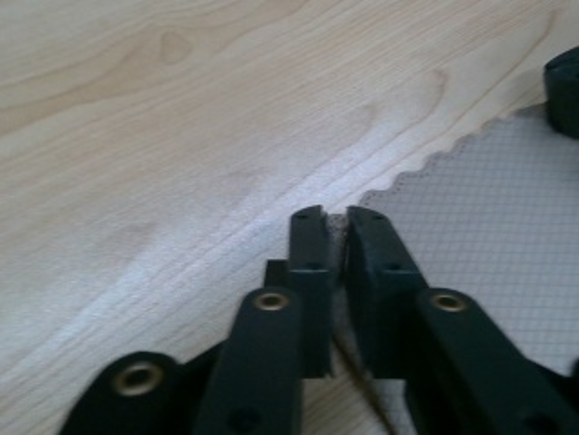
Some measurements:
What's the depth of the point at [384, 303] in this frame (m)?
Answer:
About 0.073 meters
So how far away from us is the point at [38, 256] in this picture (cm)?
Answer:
About 10.7 centimeters
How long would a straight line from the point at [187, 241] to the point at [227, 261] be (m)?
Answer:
About 0.013 meters
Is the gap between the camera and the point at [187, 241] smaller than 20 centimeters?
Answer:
Yes
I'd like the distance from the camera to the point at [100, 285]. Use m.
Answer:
About 0.106 meters
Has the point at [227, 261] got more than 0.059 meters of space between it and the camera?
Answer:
Yes
